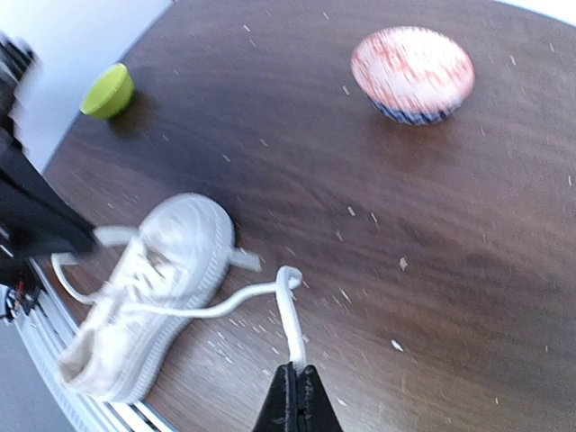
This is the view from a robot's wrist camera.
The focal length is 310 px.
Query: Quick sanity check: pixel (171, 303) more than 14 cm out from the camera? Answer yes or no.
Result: Yes
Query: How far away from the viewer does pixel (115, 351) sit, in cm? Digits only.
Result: 22.5
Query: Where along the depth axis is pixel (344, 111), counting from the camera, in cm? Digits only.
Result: 32.1
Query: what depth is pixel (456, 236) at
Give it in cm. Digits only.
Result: 23.6
